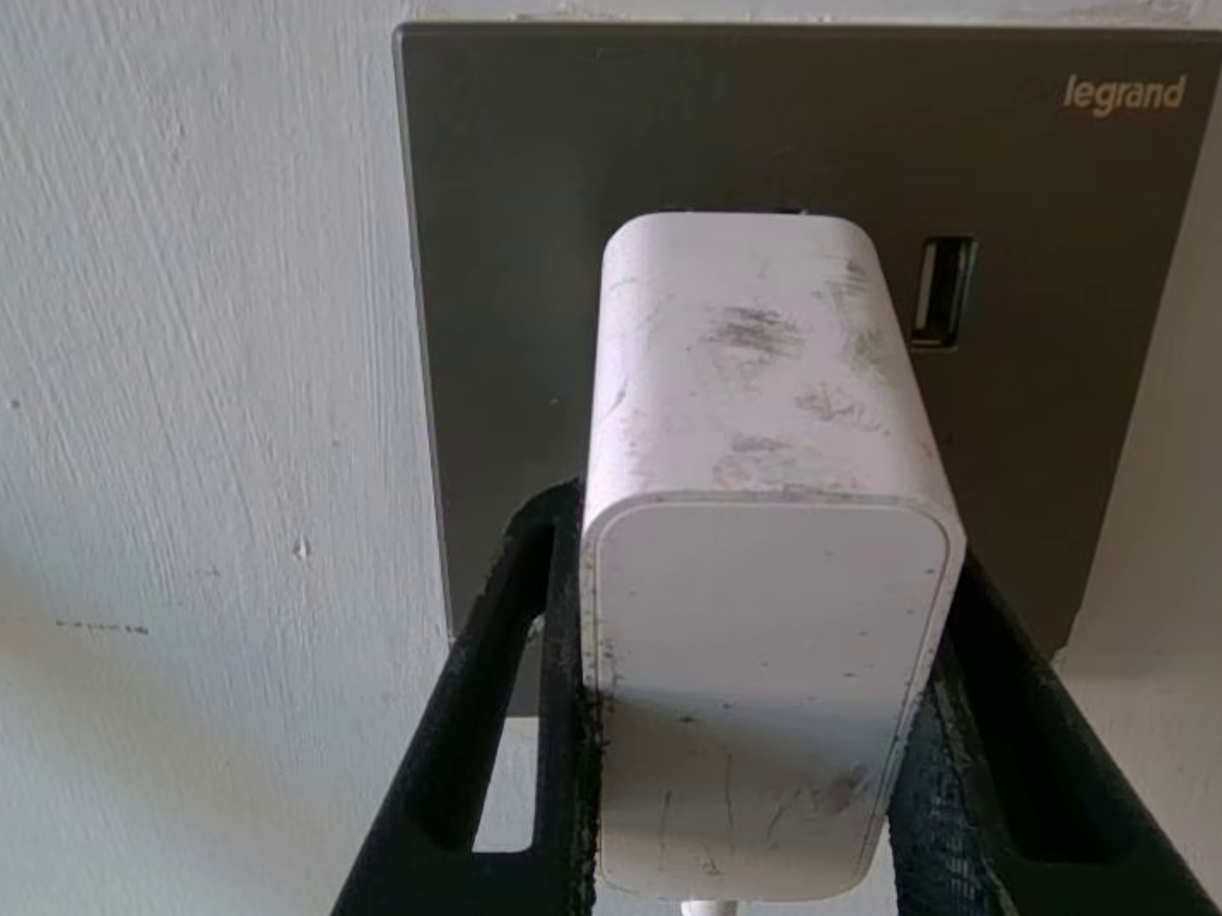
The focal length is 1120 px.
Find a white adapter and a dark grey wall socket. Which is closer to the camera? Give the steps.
White adapter: pixel (771, 549), depth ≈ 9.1 cm
Dark grey wall socket: pixel (998, 142), depth ≈ 12.2 cm
Compare the depths: 9.1 < 12.2
Answer: white adapter
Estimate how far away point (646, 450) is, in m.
0.092
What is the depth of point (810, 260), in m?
0.115
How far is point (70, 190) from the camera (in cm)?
13.1
